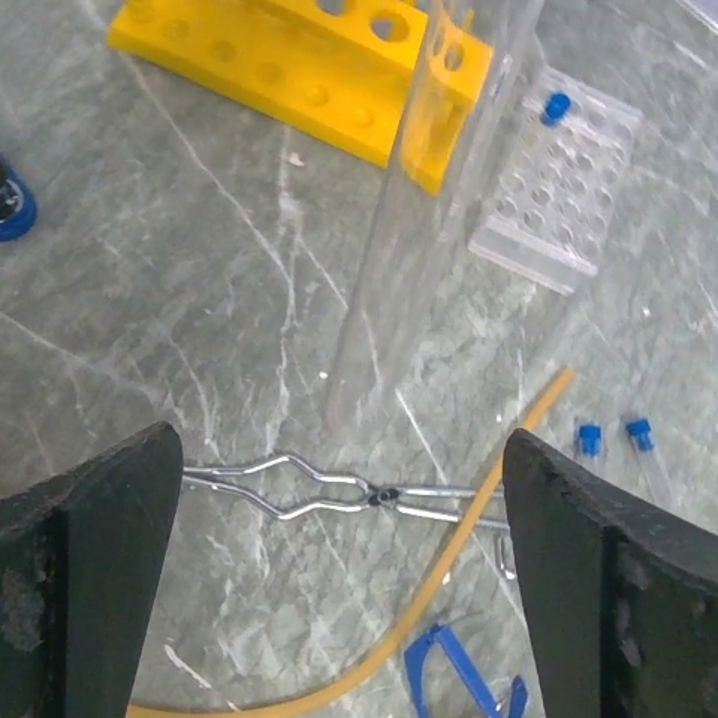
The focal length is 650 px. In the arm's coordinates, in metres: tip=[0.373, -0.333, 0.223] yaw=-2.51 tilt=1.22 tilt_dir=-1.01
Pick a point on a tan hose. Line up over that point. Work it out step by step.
Tan hose: at (385, 654)
Where the gripper would land: (281, 516)
Offset right in the image ≈ 0.058 m
Offset up in the image ≈ -0.068 m
Image right, in the arm's axes = (cos(yaw), sin(yaw)) = (cos(-2.51), sin(-2.51)) = (-0.807, -0.590)
Image up, in the arm's axes = (-sin(yaw), cos(yaw)) = (0.590, -0.807)
Move = offset right × image right + offset up × image up = 0.058 × (-0.807, -0.590) + (-0.068) × (0.590, -0.807) = (-0.087, 0.021) m
New position = tip + move = (0.373, -0.333) + (-0.087, 0.021) = (0.286, -0.312) m
Length of the move = √((-0.087)² + 0.021²) = 0.089 m
Already lined up (within 0.02 m)? 0.089 ≥ 0.02, so no
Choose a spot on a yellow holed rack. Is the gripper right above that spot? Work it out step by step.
Yellow holed rack: at (310, 59)
Where the gripper would land: (281, 516)
Offset right in the image ≈ 0.000 m
Offset up in the image ≈ 0.280 m
Image right, in the arm's axes = (cos(yaw), sin(yaw)) = (cos(-2.51), sin(-2.51)) = (-0.807, -0.590)
Image up, in the arm's axes = (-sin(yaw), cos(yaw)) = (0.590, -0.807)
Move = offset right × image right + offset up × image up = 0.000 × (-0.807, -0.590) + 0.280 × (0.590, -0.807) = (0.165, -0.226) m
New position = tip + move = (0.373, -0.333) + (0.165, -0.226) = (0.538, -0.559) m
Length of the move = √(0.165² + (-0.226)²) = 0.280 m
Lined up (within 0.02 m)? 0.280 ≥ 0.02, so no
